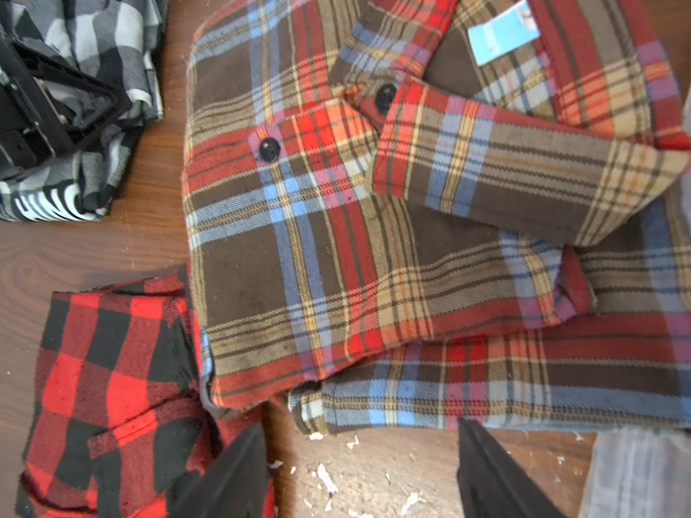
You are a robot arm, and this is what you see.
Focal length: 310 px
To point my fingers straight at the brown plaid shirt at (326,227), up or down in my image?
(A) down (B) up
B
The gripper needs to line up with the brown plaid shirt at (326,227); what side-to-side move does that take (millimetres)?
Left 12 mm.
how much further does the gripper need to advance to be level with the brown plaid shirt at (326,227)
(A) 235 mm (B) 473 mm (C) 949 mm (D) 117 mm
D
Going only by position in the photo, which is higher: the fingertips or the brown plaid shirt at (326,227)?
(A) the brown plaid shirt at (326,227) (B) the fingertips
A
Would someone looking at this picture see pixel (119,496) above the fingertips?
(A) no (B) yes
A
